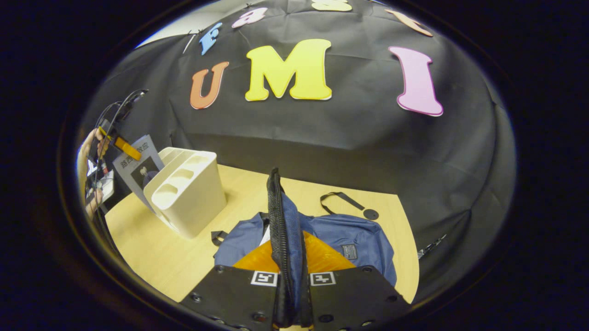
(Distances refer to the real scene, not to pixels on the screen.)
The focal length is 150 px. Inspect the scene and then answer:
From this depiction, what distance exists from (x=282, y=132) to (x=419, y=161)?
514 mm

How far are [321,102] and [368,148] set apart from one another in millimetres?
228

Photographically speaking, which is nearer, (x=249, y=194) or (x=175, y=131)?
(x=249, y=194)

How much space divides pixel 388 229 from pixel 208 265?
1.658 feet

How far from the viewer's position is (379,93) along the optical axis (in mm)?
336

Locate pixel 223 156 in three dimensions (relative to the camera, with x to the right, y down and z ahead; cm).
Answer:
(-36.3, -7.7, 67.6)

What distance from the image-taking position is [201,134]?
667mm

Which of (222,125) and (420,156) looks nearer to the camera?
(420,156)

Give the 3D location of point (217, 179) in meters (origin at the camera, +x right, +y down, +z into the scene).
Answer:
(-0.228, 0.034, 0.383)

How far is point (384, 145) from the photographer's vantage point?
40.7 centimetres

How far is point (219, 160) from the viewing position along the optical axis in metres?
0.703

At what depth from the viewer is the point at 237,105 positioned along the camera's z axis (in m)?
0.543

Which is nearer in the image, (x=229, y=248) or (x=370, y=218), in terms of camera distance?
(x=229, y=248)

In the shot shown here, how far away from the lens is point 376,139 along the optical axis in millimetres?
405

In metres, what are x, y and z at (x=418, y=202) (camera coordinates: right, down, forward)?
(0.495, 0.148, 0.420)

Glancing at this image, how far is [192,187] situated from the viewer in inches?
11.19

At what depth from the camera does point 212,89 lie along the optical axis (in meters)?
0.549

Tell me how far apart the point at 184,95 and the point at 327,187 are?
1.040m

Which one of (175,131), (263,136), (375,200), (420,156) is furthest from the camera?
(175,131)

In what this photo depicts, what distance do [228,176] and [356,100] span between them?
61.5cm

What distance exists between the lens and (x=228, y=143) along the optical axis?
62.6 centimetres

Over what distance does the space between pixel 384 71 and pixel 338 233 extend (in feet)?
1.780

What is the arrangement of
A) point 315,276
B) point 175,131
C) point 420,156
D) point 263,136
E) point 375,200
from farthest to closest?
point 175,131
point 263,136
point 375,200
point 420,156
point 315,276
